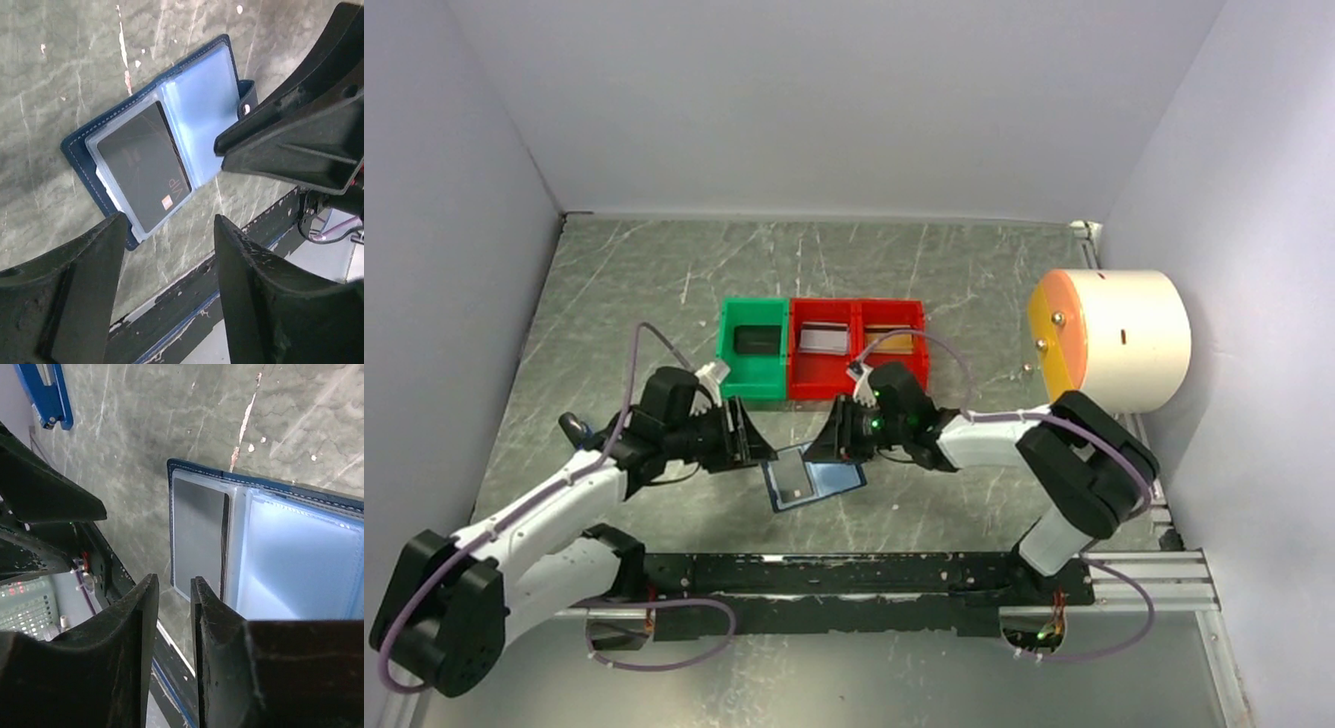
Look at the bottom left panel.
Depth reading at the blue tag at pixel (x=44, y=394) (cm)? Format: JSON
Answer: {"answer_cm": 35.6}
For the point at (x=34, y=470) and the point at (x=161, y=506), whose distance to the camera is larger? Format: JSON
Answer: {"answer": "point at (x=161, y=506)"}
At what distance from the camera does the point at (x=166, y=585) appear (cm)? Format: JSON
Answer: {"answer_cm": 26.7}
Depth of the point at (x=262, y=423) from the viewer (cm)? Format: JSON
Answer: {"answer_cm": 14.3}
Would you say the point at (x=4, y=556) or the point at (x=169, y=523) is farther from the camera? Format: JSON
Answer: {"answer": "point at (x=169, y=523)"}
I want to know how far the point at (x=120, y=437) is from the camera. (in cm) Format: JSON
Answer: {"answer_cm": 27.2}
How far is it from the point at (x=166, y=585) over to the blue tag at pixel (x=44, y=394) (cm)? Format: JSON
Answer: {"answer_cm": 28.0}
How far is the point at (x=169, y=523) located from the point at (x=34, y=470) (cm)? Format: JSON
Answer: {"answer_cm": 10.0}
